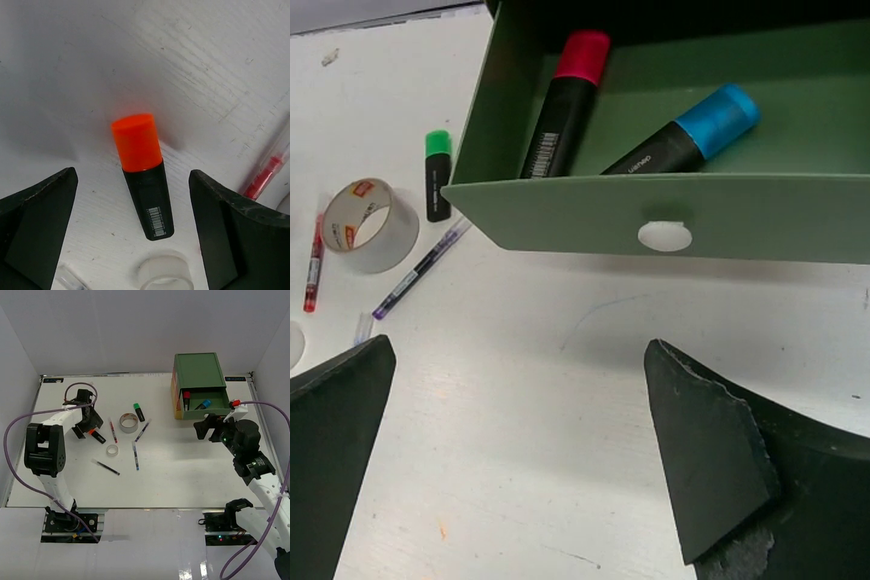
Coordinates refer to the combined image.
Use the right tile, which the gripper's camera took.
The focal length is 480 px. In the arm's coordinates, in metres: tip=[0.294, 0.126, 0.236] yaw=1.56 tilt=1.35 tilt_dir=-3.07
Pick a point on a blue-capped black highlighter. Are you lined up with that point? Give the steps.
Blue-capped black highlighter: pixel (683, 140)
Going straight down, the gripper lands at: (632, 446)
Gap right in the picture ≈ 0.062 m
Gap up in the picture ≈ 0.115 m
Picture right, in the arm's axes = (cos(yaw), sin(yaw)) = (cos(1.56), sin(1.56)) = (0.011, 1.000)
Picture up, in the arm's axes = (-sin(yaw), cos(yaw)) = (-1.000, 0.011)
Move = gap right × picture right + gap up × picture up = 0.062 × (0.011, 1.000) + 0.115 × (-1.000, 0.011) = (-0.114, 0.063) m
New position = tip + move = (0.294, 0.126) + (-0.114, 0.063) = (0.180, 0.189) m
Length of the move = √((-0.114)² + 0.063²) = 0.130 m
Lined up (within 0.02 m)? 0.130 ≥ 0.02, so no
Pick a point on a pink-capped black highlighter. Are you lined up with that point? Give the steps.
Pink-capped black highlighter: pixel (567, 103)
Going straight down, the gripper lands at: (632, 446)
Gap right in the picture ≈ 0.005 m (as if seen from straight overhead; perspective puts the point's pixel left of the landing spot)
Gap up in the picture ≈ 0.156 m
Picture right, in the arm's axes = (cos(yaw), sin(yaw)) = (cos(1.56), sin(1.56)) = (0.011, 1.000)
Picture up, in the arm's axes = (-sin(yaw), cos(yaw)) = (-1.000, 0.011)
Move = gap right × picture right + gap up × picture up = 0.005 × (0.011, 1.000) + 0.156 × (-1.000, 0.011) = (-0.156, 0.007) m
New position = tip + move = (0.294, 0.126) + (-0.156, 0.007) = (0.138, 0.133) m
Length of the move = √((-0.156)² + 0.007²) = 0.156 m
Lined up (within 0.02 m)? 0.156 ≥ 0.02, so no
